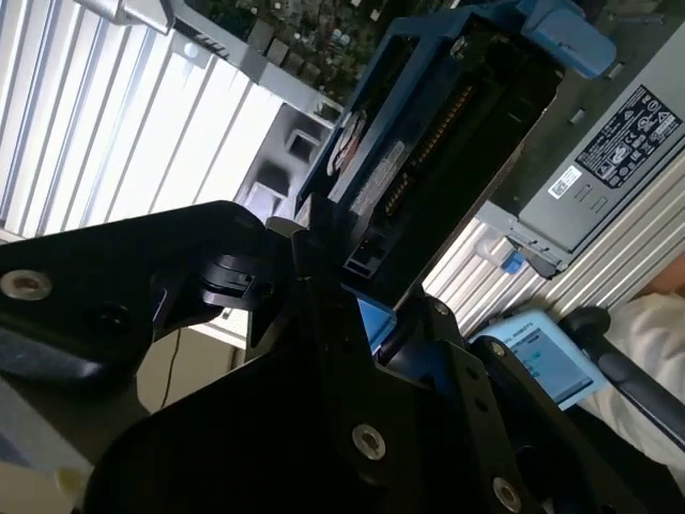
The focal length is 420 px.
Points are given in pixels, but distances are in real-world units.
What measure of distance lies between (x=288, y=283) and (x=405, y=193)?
4.1cm

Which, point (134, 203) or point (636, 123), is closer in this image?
point (636, 123)

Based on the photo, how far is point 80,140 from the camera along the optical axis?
0.449 m

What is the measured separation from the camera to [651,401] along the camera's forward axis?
1.828 ft

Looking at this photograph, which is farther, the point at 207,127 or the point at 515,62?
the point at 207,127

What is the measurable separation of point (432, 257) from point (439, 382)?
38 millimetres

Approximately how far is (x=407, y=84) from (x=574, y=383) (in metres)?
0.667

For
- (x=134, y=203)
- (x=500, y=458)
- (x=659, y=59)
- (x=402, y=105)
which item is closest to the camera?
(x=500, y=458)

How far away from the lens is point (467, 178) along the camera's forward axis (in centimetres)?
11.2

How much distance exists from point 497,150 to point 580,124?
0.870 feet

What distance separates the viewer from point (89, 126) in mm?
442

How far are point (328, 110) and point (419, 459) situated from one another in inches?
9.96

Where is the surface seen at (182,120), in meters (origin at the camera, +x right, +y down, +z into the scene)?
(-0.168, -0.143, 0.445)

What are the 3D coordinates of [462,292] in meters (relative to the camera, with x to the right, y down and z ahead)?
(0.166, 0.051, 0.582)

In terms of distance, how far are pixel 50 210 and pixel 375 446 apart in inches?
21.56

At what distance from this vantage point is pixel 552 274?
1.219 ft

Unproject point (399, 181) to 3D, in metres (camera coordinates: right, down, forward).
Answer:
(0.016, -0.020, 0.116)

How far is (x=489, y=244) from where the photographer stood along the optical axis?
1.261 ft

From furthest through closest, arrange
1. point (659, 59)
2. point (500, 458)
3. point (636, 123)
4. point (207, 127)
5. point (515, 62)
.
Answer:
point (207, 127)
point (636, 123)
point (659, 59)
point (515, 62)
point (500, 458)

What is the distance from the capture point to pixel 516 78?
10.3 cm

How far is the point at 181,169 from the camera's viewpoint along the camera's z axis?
0.471 meters

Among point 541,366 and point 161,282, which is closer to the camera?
point 161,282

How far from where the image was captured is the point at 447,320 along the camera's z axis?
120mm
